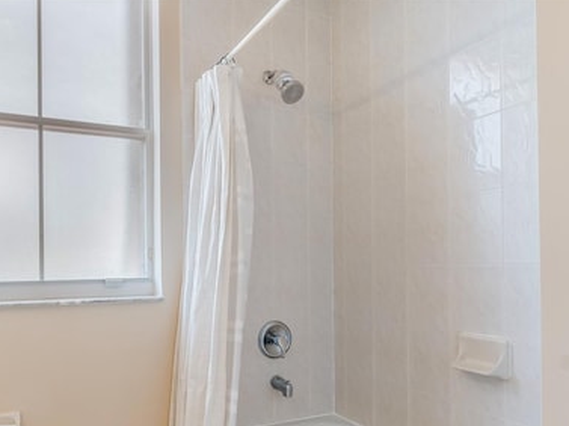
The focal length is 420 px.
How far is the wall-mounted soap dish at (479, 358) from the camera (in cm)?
132.6
